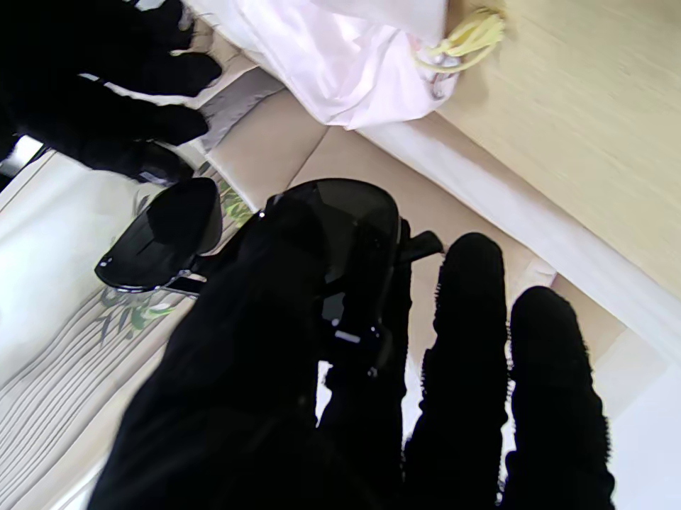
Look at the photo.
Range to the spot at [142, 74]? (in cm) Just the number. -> 21.4
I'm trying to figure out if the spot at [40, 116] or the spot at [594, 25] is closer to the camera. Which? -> spot at [40, 116]
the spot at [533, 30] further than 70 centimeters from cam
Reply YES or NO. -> NO
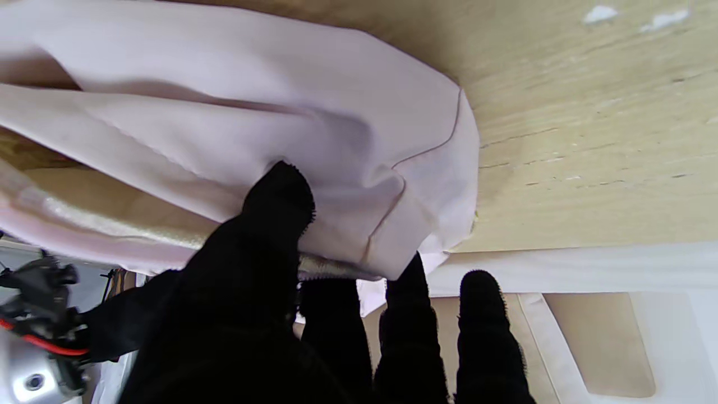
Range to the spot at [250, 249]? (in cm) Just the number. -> 7.0
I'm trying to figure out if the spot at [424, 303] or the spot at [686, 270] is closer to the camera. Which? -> spot at [424, 303]
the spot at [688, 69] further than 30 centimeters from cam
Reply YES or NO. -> NO
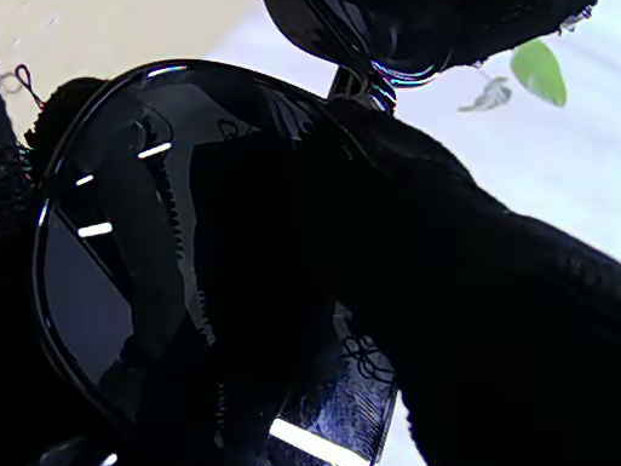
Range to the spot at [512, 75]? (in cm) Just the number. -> 92.8
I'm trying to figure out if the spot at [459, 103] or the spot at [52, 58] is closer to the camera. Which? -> spot at [52, 58]
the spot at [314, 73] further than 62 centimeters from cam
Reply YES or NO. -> YES
